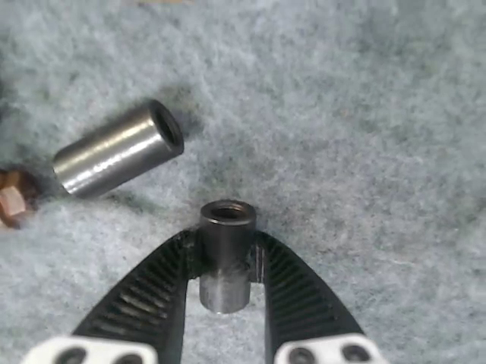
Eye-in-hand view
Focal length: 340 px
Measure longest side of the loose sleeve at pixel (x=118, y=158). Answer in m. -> 0.038 metres.
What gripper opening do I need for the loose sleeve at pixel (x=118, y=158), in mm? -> 17 millimetres.
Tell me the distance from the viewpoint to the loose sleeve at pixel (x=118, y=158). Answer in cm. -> 9.6 centimetres.
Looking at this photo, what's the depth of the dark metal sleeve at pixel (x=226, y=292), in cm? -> 11.0 centimetres.
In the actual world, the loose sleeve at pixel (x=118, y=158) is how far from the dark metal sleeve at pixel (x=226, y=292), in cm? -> 5.3 centimetres.
